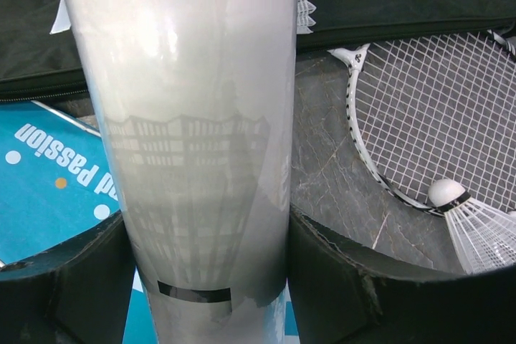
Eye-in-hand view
In a top-to-bottom list of what's in the photo, would the white shuttlecock at (484,228) be placed after the racket at (433,103)? Answer: Yes.
For a narrow frame that holds only half the photo, left or right, which half should go in so the racket at (433,103) is excluded? Answer: Left.
